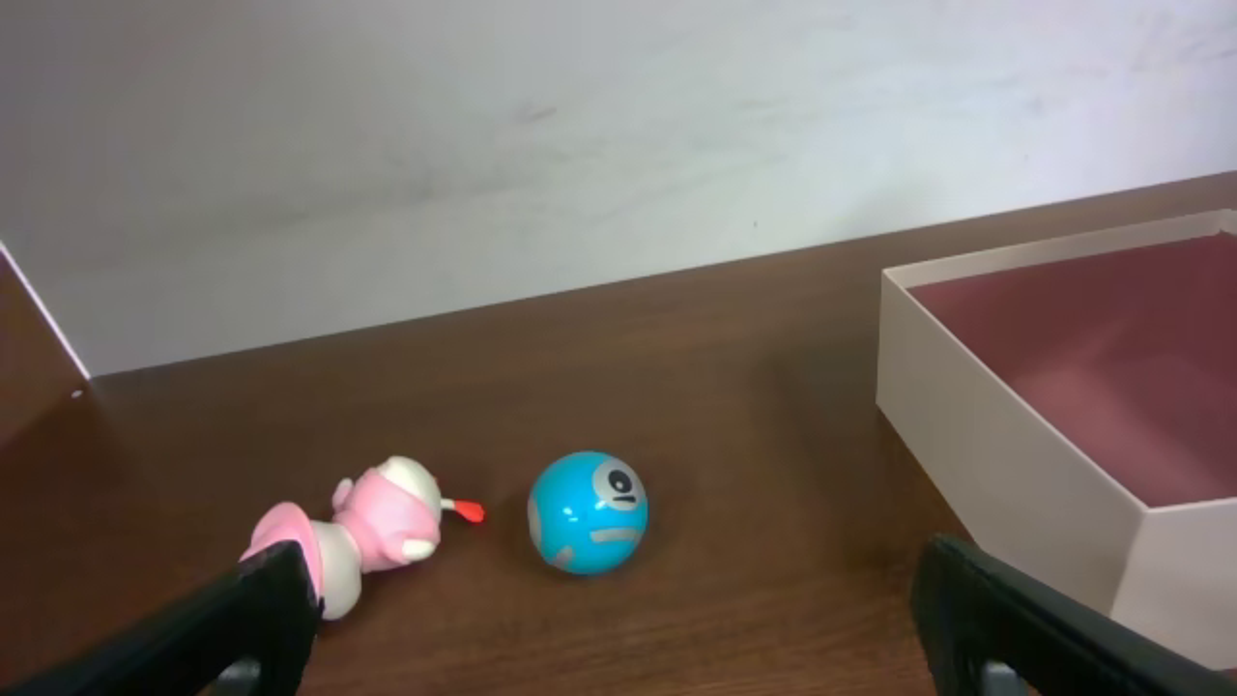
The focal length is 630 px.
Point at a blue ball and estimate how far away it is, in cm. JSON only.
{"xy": [586, 499], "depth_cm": 28.8}
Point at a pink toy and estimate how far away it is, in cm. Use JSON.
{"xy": [379, 538], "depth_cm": 32.0}
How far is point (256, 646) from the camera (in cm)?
8.0
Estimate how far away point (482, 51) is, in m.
0.527
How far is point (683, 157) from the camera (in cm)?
57.9
